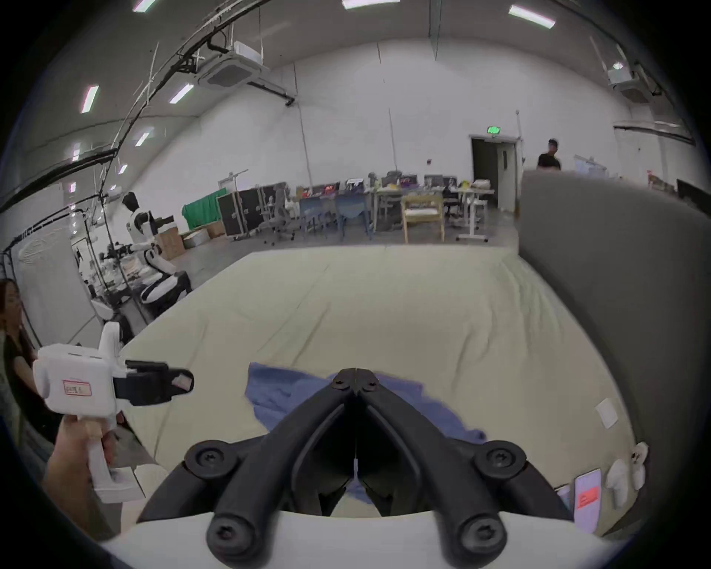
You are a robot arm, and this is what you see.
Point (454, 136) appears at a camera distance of 4.288 m.
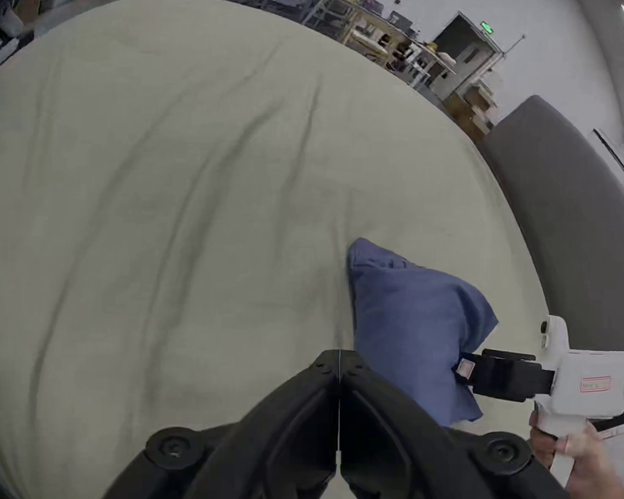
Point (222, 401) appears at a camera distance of 0.143 m.
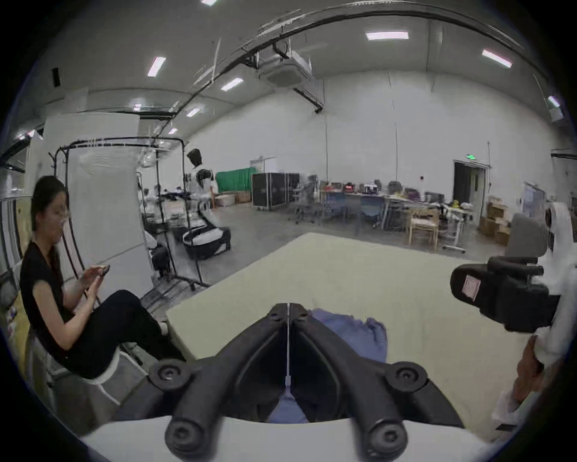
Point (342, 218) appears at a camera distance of 4.601 m.
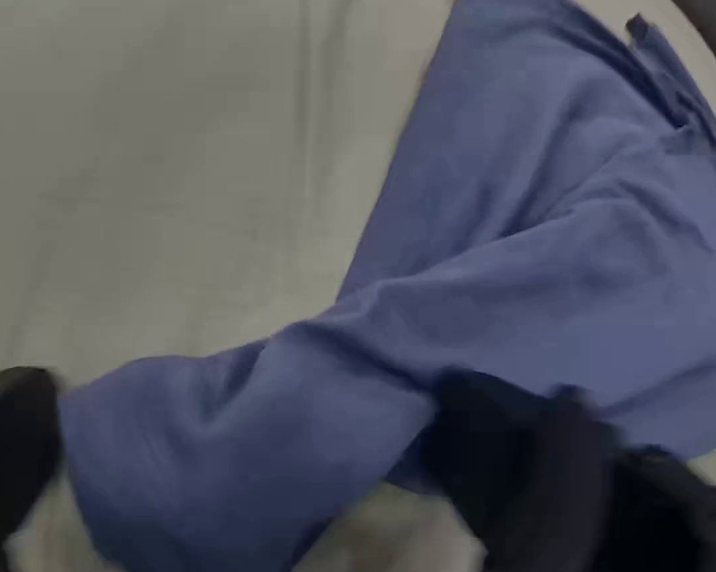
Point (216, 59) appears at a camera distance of 0.142 m.
